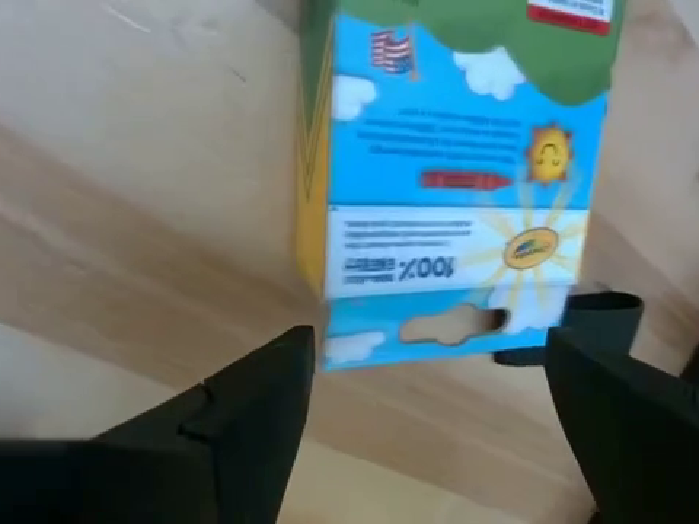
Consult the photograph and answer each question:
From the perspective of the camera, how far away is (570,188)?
0.102 meters

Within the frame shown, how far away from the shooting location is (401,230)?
0.092m

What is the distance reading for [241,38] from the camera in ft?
0.348

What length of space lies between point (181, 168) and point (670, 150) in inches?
6.19

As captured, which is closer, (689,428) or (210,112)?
(689,428)

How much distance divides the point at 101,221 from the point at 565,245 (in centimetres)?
10.4

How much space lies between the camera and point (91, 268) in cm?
10.8

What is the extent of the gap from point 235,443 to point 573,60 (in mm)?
95

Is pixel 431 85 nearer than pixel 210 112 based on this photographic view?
Yes

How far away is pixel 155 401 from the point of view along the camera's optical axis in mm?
119

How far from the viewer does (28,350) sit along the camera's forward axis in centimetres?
10.7

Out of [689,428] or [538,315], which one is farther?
[538,315]

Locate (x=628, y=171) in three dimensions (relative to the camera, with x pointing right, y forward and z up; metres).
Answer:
(0.093, 0.151, 0.031)

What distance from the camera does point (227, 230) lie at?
115 mm

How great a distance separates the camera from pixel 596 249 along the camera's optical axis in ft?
0.507

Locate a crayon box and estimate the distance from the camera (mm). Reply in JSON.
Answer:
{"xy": [452, 175], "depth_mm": 93}

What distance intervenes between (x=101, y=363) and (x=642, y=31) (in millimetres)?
178

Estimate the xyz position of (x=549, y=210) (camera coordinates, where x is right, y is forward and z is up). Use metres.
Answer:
(0.045, 0.102, 0.012)
